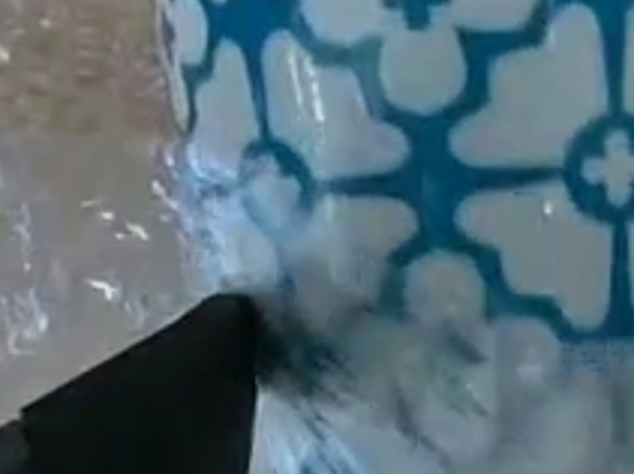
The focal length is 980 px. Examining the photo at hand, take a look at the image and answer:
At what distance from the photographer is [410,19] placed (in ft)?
0.30

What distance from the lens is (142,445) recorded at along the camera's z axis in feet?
0.25

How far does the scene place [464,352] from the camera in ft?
0.32

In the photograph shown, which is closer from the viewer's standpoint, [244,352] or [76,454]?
[76,454]

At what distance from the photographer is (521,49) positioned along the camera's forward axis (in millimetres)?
89

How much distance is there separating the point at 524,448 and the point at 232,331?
0.03m

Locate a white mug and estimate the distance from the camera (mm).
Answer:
(467, 7), 89 mm

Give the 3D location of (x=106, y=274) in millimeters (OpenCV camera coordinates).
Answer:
(-35, 6, 172)

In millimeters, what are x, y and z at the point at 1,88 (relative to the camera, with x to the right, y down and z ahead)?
(-56, -27, 179)

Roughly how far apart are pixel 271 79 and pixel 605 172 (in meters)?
0.04

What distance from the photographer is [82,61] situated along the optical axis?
18.0cm

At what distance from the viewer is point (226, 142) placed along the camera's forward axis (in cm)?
10.5

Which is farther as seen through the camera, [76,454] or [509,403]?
[509,403]

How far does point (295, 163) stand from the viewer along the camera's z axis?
0.327ft

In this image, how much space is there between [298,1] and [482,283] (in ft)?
0.11

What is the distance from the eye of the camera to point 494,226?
94 millimetres

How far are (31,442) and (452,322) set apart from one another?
0.04 m
